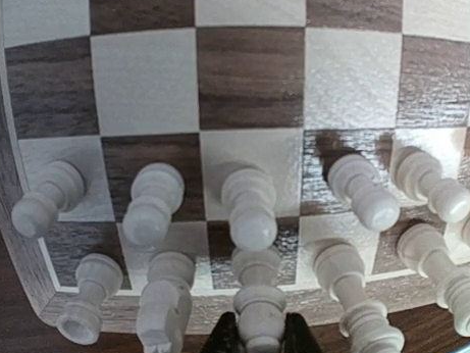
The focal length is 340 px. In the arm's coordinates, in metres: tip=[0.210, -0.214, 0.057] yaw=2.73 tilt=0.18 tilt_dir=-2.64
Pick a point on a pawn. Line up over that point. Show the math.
Pawn: pixel (353, 174)
Going straight down, the gripper lands at: (263, 327)
Gap right in the picture ≈ 0.029 m
Gap up in the picture ≈ 0.042 m
Picture right, in the arm's axes = (cos(yaw), sin(yaw)) = (cos(2.73), sin(2.73)) = (-0.916, 0.400)
Picture up, in the arm's axes = (-sin(yaw), cos(yaw)) = (-0.400, -0.916)
Move = gap right * picture right + gap up * picture up = 0.029 * (-0.916, 0.400) + 0.042 * (-0.400, -0.916) = (-0.043, -0.027) m
New position = tip + move = (0.210, -0.214) + (-0.043, -0.027) = (0.167, -0.241) m
Length of the move = sqrt((-0.043)^2 + (-0.027)^2) = 0.051 m
Lined up before the move (within 0.02 m)? 0.051 >= 0.02, so no
